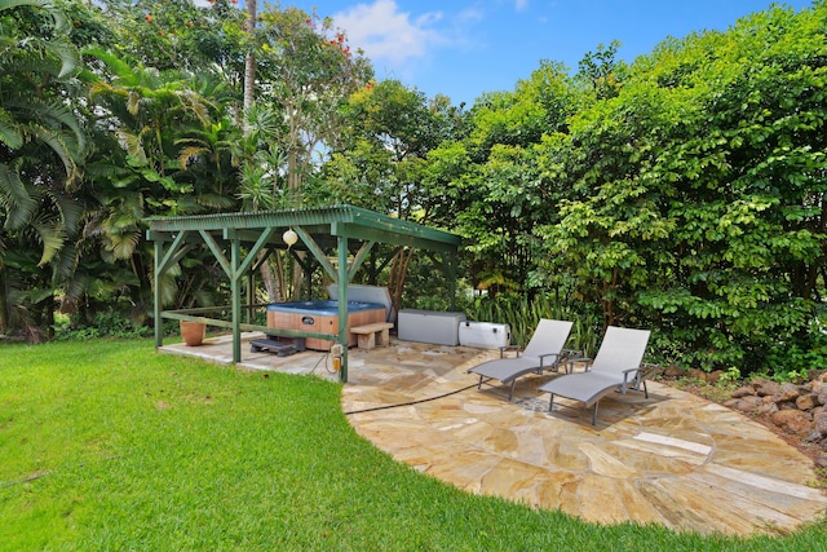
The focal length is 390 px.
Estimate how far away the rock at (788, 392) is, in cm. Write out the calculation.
Edge pixels: (775, 393), (799, 393)
Real size: about 30.8 cm
Size in pixels = 799 - 775 = 24 px
Distance from the camera = focal length * real size / size in pixels = 390 * 30.8 / 24 = 500.5 cm
